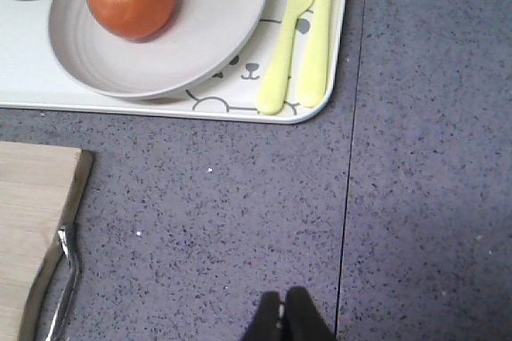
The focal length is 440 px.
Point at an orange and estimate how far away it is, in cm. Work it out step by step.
Pixel: (129, 18)
Opposite edges: (96, 19), (167, 19)
Apparent size = 167 - 96 = 71 px
Actual size ≈ 5.6 cm
Depth = focal length * actual size / apparent size = 440 * 5.6 / 71 = 34.7 cm
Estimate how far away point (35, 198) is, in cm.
34.6
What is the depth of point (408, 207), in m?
0.31
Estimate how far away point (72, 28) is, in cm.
40.7
